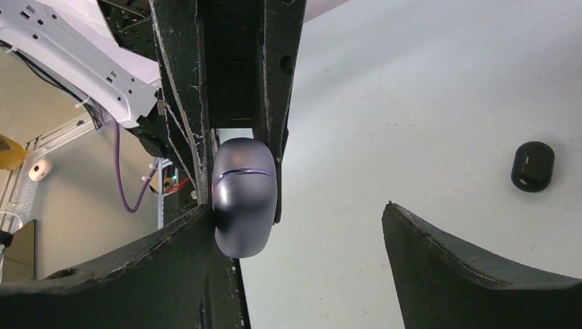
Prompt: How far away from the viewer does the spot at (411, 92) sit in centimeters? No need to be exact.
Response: Estimated at 52 cm.

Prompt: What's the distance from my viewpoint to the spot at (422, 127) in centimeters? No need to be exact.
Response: It's 48 cm away.

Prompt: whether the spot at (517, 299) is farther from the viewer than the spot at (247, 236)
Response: no

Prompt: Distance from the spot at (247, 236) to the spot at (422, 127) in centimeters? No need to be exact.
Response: The distance is about 41 cm.

